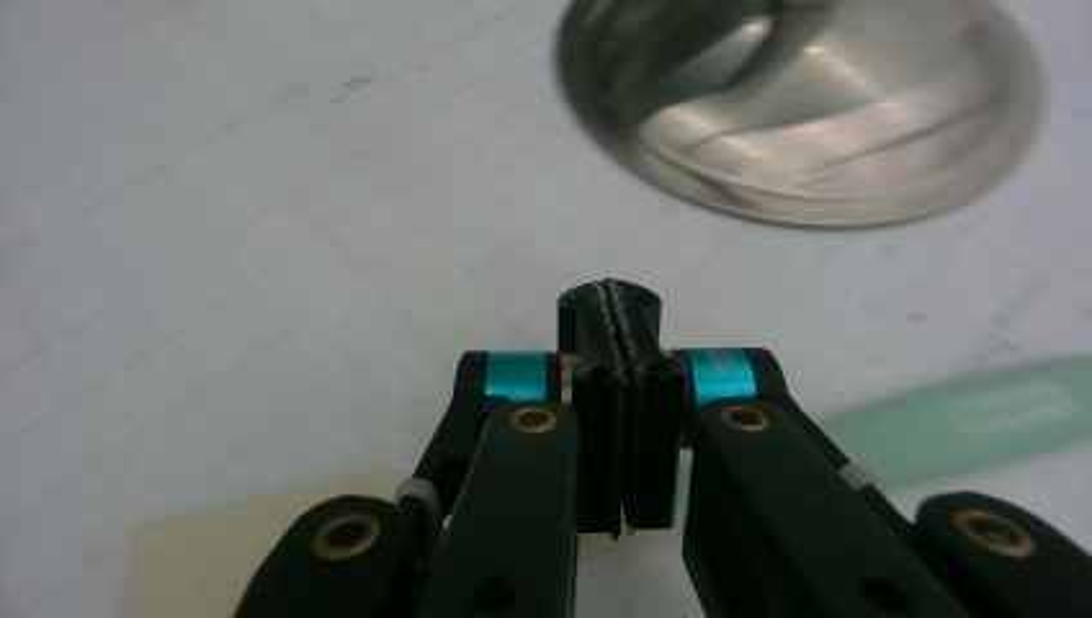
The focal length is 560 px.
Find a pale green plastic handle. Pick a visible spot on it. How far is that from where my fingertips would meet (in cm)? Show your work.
Where the fingertips would meet: pixel (589, 341), depth ≈ 11.2 cm
Pale green plastic handle: pixel (990, 418), depth ≈ 11.6 cm
Forward = object depth − fingertip depth = 11.6 − 11.2 = 0.4 cm
Right of the fingertips ≈ 8.4 cm
Down from the fingertips ≈ 1.6 cm
Distance = √(forward² + right² + down²) = √(0.4² + 8.4² + 1.6²) = 8.6 cm
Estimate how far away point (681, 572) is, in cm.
10.6
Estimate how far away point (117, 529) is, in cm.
11.6
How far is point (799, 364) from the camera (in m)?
0.125
